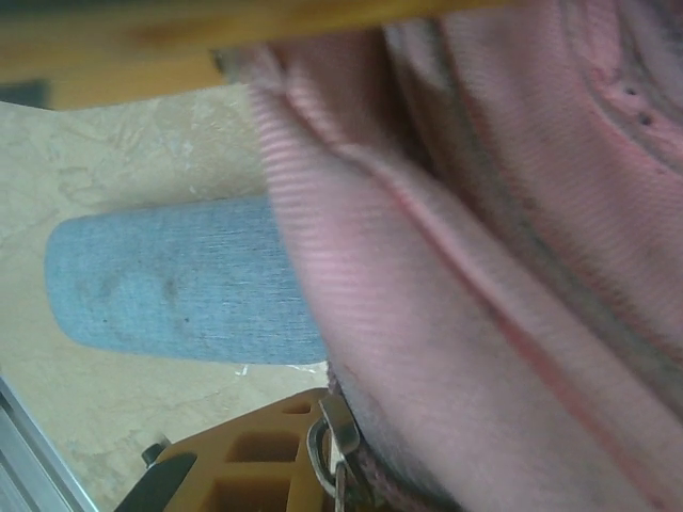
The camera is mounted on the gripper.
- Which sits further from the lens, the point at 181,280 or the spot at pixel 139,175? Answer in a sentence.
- The spot at pixel 139,175 is farther.
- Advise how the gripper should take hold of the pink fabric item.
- Pinch a thick fold of the fabric gently and keep the jaws clear of the metal zip pull.
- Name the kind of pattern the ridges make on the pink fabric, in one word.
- Ribbed
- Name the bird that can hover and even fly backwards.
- The hummingbird
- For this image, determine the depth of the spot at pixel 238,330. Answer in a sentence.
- Its depth is about 147 mm.
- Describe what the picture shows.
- A worn pink fabric item with a zip is seen close up between orange gripper parts, with a blue cloth-like object lying on a pale mottled surface behind it.
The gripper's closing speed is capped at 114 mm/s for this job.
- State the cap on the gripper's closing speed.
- The closing speed is capped at 114 mm/s.
